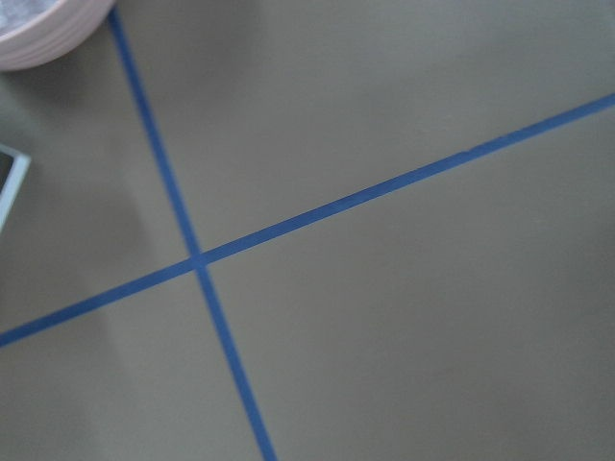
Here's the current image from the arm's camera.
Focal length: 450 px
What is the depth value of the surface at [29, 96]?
328 mm.
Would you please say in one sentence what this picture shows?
The picture shows a plain greyish surface crossed by two blue lines, with a pale pinkish round object and a dark object with a light edge partly visible at the left side.
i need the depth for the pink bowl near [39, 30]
313 mm.
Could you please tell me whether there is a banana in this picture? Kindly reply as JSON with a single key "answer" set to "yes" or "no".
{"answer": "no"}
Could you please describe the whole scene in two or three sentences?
A smooth grey-brown surface fills most of the view, with two straight blue lines crossing on it. A pale pinkish, rounded object is cut off at the top left corner, and below it a dark object with a light edge is partly visible at the left side. The rest of the surface is empty, and the image is slightly blurry and dimly lit.
